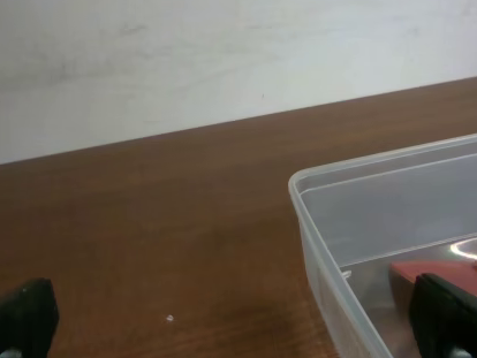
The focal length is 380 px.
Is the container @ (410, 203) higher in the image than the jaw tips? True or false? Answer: True
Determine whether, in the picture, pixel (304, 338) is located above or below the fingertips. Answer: Below
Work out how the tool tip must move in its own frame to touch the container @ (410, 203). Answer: 14.3 centimeters right, 9.2 centimeters down, 19.0 centimeters forward
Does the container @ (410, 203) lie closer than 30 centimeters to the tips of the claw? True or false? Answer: True
